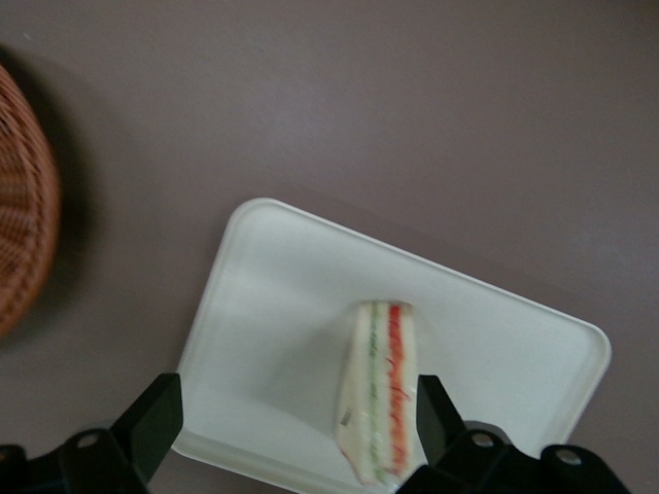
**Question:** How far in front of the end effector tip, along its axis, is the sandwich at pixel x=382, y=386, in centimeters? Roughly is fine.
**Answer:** Something like 15 cm.

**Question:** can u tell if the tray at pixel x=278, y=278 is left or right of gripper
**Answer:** For the tray at pixel x=278, y=278, it's left.

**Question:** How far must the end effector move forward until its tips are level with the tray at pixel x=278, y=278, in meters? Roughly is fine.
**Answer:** That'd be 0.21 m.

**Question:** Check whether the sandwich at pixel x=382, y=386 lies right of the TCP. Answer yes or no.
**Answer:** Yes.

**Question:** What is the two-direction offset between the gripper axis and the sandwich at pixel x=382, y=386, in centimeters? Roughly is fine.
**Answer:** Shift 5 cm to the right and 8 cm down.

